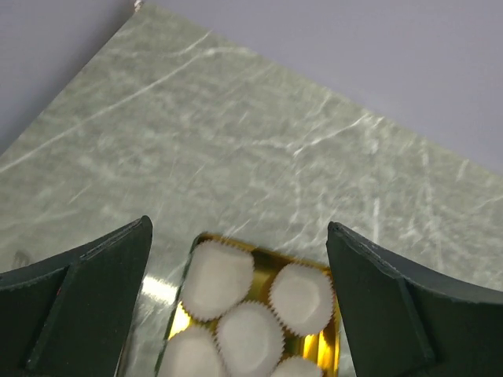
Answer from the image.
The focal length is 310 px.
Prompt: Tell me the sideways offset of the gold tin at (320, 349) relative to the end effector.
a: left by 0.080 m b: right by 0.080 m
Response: b

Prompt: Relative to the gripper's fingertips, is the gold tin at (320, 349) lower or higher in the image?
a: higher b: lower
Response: b

